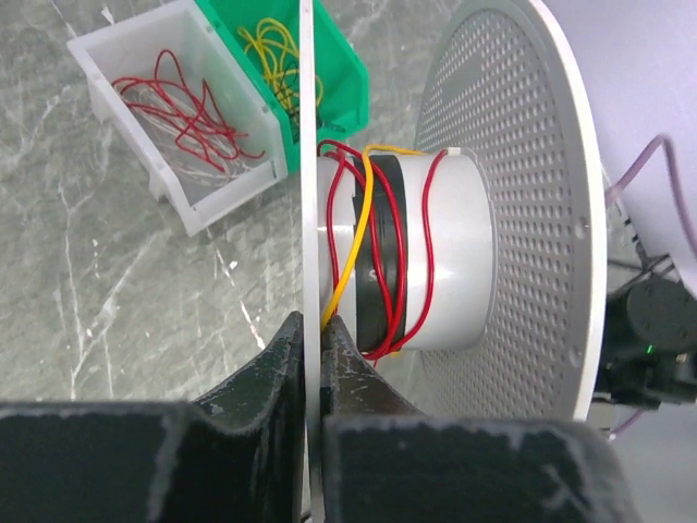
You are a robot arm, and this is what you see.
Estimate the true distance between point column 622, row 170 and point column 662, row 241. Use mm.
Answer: 133 mm.
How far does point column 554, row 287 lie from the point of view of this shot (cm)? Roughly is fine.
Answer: 12 cm.
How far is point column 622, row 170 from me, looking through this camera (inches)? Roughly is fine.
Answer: 31 in.
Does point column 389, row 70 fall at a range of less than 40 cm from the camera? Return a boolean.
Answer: False
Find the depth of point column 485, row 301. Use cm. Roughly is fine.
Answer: 16 cm.
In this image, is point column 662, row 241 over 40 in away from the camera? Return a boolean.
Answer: False
